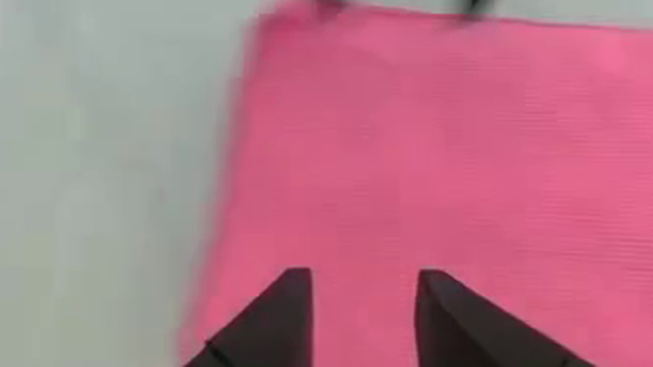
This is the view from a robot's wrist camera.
the point at <289, 32> depth estimate ... 26 cm
depth of the point at <606, 52> ... 25 cm
viewer distance to the point at <32, 254> ... 22 cm
the point at <279, 83> distance from lens ... 25 cm
